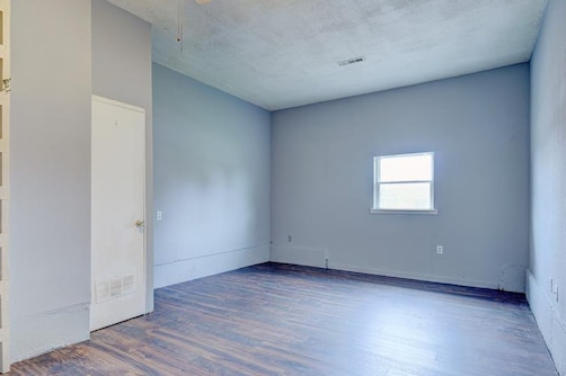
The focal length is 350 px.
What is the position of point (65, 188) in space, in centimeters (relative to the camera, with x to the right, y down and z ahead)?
(-176, 1, 275)

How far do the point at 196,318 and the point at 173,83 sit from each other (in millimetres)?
3172

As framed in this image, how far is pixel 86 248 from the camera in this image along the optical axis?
2.88 m

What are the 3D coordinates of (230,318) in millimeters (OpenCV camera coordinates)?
(-540, 1333, 3550)

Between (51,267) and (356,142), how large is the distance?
15.7ft

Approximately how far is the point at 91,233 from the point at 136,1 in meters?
2.17

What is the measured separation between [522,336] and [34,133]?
14.4ft

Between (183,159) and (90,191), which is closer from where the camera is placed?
(90,191)

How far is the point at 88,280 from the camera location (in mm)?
2889

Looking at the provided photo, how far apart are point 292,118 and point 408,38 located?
3021 mm

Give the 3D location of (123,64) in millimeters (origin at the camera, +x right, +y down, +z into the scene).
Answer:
(-1575, -1213, 3426)

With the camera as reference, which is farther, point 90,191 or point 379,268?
point 379,268

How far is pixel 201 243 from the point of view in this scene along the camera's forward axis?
5.35 metres

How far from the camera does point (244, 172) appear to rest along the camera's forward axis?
6333 millimetres

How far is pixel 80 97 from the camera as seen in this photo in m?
2.87

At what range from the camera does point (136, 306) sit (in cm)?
348

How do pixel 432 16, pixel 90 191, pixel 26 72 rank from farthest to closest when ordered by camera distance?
pixel 432 16 → pixel 90 191 → pixel 26 72

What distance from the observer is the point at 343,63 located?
4.70 meters

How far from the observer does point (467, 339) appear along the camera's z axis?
10.3 feet

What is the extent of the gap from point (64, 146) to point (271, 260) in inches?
186

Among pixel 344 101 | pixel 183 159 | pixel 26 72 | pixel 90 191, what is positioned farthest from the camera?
pixel 344 101

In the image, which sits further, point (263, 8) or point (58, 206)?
point (263, 8)

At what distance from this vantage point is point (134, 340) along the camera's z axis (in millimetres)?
2901
